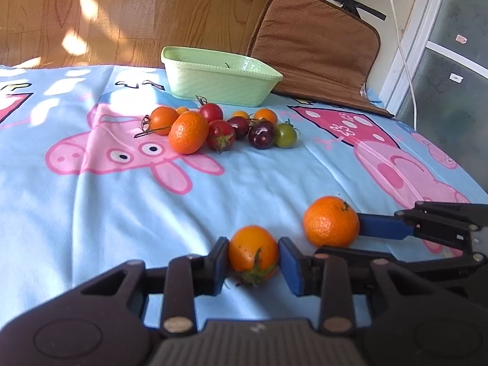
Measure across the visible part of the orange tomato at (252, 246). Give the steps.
Physical size ≈ 3.2 cm
Edge pixels: (250, 225), (256, 283)
Apparent size = √((256 − 250)² + (283 − 225)²) = 58 px
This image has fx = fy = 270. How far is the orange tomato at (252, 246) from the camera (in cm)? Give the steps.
Distance from the camera = focal length × physical size / apparent size = 270 × 3.2 / 58 = 14.9 cm
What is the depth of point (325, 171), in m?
0.280
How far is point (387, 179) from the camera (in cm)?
31.1
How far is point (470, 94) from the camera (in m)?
0.525
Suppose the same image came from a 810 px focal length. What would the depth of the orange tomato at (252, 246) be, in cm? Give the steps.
Distance from the camera = focal length × physical size / apparent size = 810 × 3.2 / 58 = 44.7 cm
